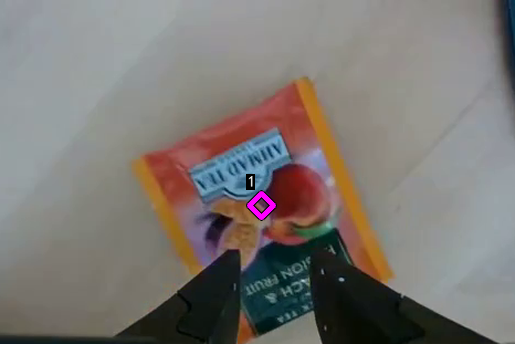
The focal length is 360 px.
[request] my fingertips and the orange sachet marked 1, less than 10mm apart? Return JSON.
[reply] {"value": false}
